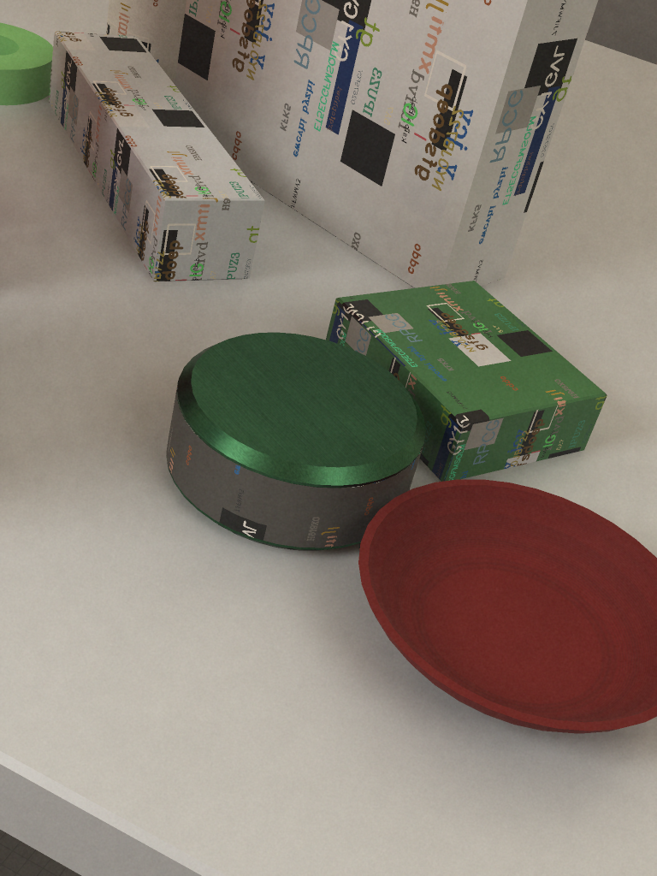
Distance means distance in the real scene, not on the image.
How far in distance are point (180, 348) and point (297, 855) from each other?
0.229m

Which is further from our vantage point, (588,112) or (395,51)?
(588,112)

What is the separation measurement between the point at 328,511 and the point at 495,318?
0.485 feet

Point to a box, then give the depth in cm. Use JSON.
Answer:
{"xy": [472, 376], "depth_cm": 45.2}

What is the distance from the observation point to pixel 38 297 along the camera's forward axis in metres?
0.486

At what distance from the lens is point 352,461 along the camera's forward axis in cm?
38.2

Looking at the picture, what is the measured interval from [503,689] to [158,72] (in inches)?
14.86

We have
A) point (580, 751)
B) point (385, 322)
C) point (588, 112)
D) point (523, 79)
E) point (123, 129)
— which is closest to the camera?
point (580, 751)

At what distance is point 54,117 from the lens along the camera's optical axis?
0.627 metres

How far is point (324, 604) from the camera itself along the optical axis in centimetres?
37.8

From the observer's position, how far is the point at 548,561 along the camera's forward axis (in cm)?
40.7

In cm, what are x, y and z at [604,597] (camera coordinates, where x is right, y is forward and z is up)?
(9.0, 39.7, -5.2)

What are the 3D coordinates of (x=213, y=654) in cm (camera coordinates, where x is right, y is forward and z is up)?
(-3.3, 35.2, -6.3)

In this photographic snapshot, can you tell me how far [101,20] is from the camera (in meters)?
0.760

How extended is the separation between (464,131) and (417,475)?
16.1cm

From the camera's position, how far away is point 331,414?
1.313 ft

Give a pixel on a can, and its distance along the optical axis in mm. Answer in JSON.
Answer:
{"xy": [292, 439], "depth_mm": 384}

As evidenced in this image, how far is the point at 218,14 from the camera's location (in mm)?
595

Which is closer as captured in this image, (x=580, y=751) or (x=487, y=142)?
(x=580, y=751)
